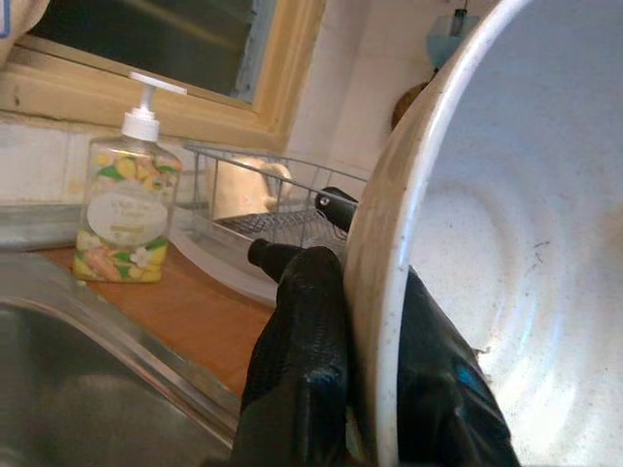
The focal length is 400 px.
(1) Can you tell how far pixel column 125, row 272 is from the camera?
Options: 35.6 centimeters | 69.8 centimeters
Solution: 35.6 centimeters
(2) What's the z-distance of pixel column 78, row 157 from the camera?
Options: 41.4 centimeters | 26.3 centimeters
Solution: 41.4 centimeters
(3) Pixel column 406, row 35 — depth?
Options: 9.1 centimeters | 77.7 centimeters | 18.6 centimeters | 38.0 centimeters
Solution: 77.7 centimeters
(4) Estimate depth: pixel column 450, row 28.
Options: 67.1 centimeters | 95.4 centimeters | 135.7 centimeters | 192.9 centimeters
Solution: 67.1 centimeters
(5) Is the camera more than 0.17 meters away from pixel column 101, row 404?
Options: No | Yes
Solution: Yes
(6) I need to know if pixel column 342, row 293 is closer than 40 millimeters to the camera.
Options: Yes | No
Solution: No
